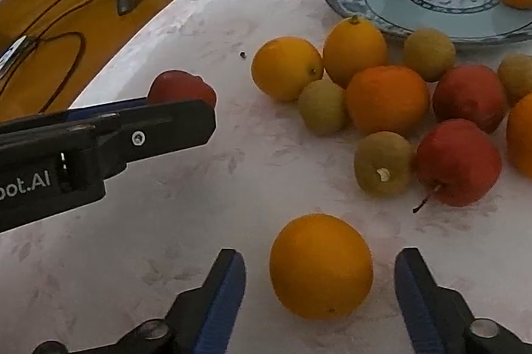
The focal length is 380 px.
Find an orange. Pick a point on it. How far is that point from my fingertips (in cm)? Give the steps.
Where the fingertips would meet: pixel (324, 264), depth ~ 12.9 cm
Orange: pixel (322, 272), depth ~ 10.6 cm
Forward = object depth - fingertip depth = 10.6 - 12.9 = -2.3 cm
Right of the fingertips ~ -0.1 cm
Down from the fingertips ~ -0.4 cm
Distance = sqrt(forward**2 + right**2 + down**2) = sqrt((-2.3)**2 + (-0.1)**2 + (-0.4)**2) = 2.3 cm
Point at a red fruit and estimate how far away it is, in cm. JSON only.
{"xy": [467, 91], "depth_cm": 13.8}
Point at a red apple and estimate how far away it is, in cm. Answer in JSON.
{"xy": [173, 86], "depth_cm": 14.5}
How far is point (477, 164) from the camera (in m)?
0.120
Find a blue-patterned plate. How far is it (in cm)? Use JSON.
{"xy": [454, 0], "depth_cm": 21.1}
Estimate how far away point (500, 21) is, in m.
0.189
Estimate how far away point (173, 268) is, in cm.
14.9
